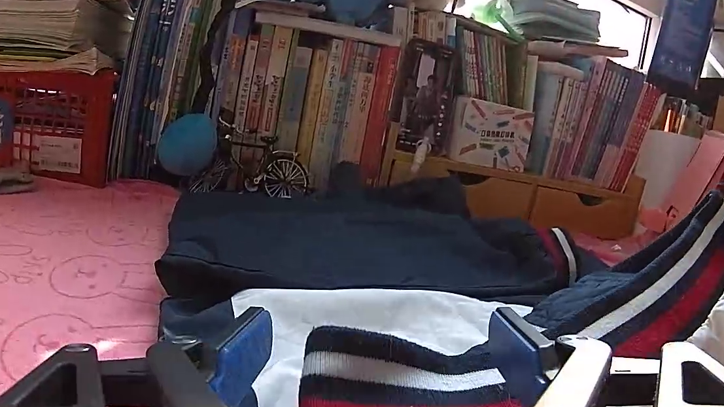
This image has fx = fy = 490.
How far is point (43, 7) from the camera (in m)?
0.402
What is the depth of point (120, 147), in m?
0.529
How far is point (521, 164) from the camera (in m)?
0.717
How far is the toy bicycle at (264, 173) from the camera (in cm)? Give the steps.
Actual size: about 12.7 cm
Edge pixels: (215, 157), (308, 188)
Apparent size = sqrt((308 - 215)^2 + (188 - 157)^2) = 98 px
Distance = focal length * actual size / apparent size = 490 * 12.7 / 98 = 63.5 cm
